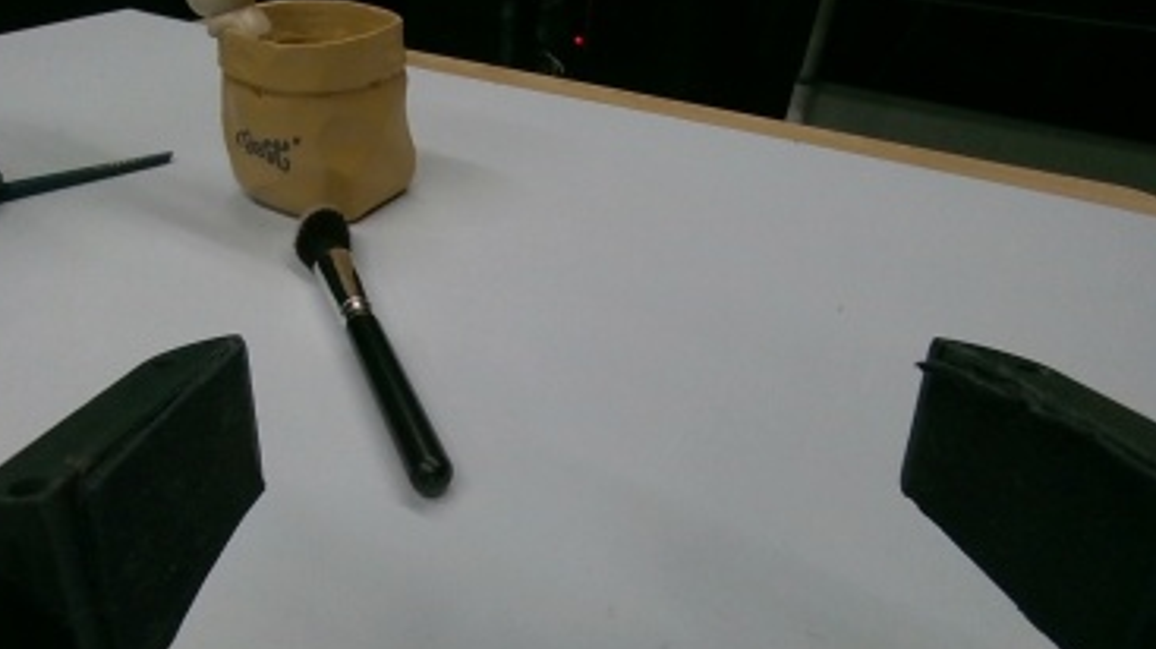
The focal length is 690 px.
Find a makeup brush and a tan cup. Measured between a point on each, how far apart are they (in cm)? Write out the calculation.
Makeup brush: pixel (322, 244), depth: about 26.1 cm
Tan cup: pixel (316, 137), depth: about 27.5 cm
Difference across the image: about 4.5 cm
Depth difference = 27.5 - 26.1 = 1.4 cm
Straight-line distance = sqrt(difference across the image^2 + depth difference^2) = sqrt(4.5^2 + 1.4^2) = 4.7 cm
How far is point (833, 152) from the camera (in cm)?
37.9
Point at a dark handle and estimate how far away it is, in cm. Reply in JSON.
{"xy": [423, 458], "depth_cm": 17.7}
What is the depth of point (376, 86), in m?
0.277
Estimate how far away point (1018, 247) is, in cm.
29.3
